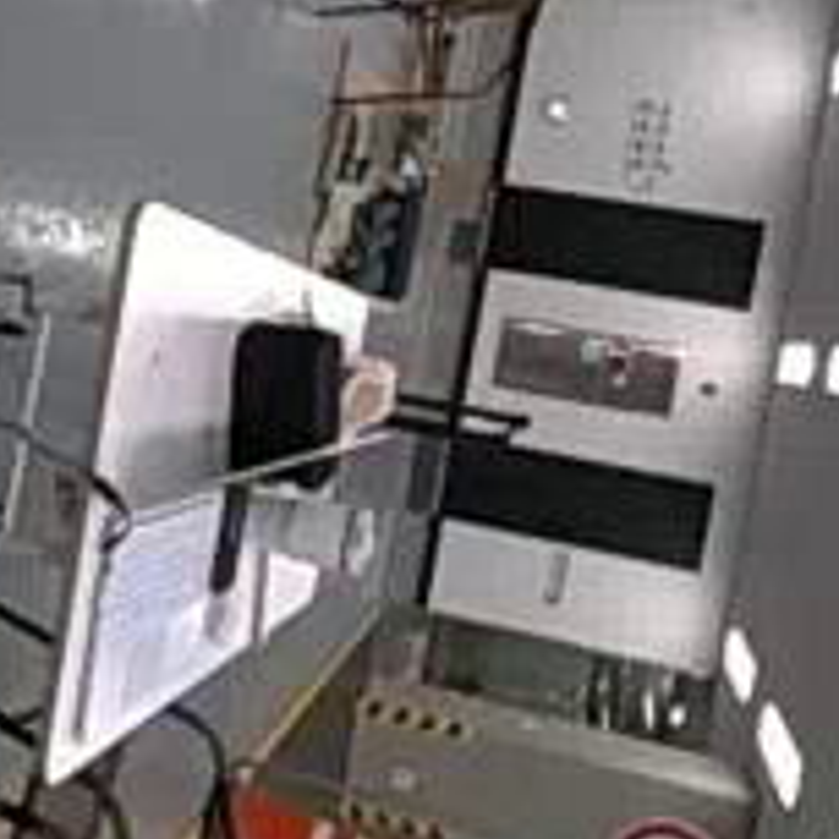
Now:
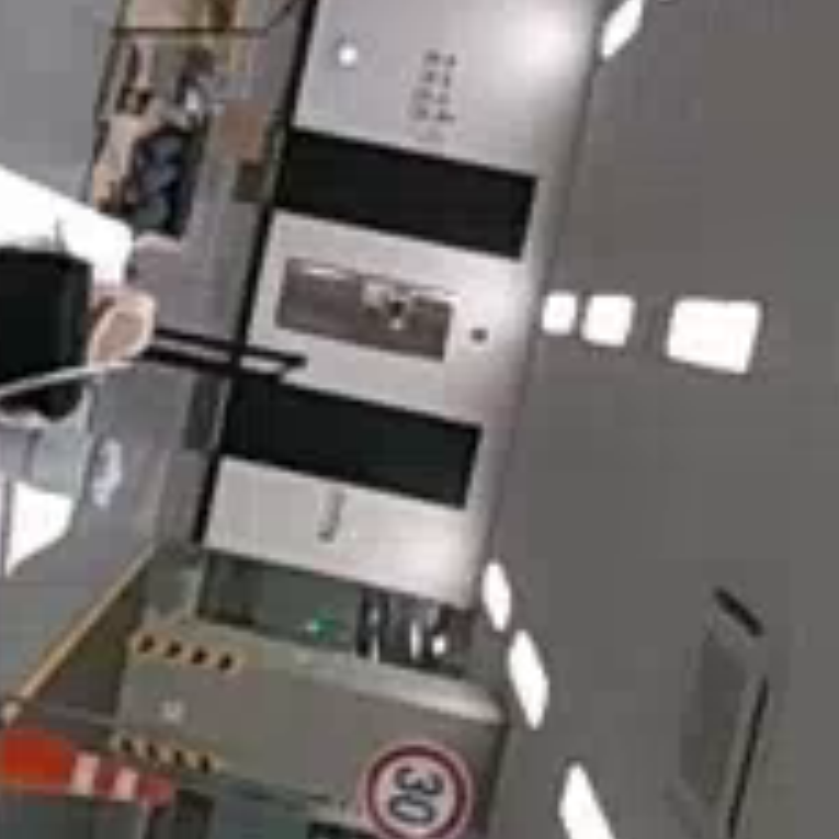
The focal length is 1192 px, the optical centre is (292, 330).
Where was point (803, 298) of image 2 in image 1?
out of view
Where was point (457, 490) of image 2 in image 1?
[691, 553]
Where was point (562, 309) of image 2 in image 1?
[799, 361]
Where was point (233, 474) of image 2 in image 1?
[454, 535]
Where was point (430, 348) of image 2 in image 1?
[655, 404]
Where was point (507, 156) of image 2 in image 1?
[730, 203]
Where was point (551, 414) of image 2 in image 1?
[793, 472]
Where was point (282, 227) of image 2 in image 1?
[497, 285]
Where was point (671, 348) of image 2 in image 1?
out of view
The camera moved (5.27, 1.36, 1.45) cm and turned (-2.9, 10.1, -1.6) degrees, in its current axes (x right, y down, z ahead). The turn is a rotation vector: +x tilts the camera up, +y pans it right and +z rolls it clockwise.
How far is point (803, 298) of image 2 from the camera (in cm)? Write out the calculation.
Same point in image 1: out of view, so can't triangulate
Depth by eye ≈ 436.1 cm
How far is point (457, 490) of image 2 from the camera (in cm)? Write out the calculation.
Same point in image 1: (691, 553)
Lens distortion: small
With the camera's turn undone = (691, 553) rotated by (2.9, -10.1, 1.6) degrees = (461, 491)
Disparity in x = 461 − 457 = 4 px, too small to triangulate
Depth by eye ≈ 941.8 cm
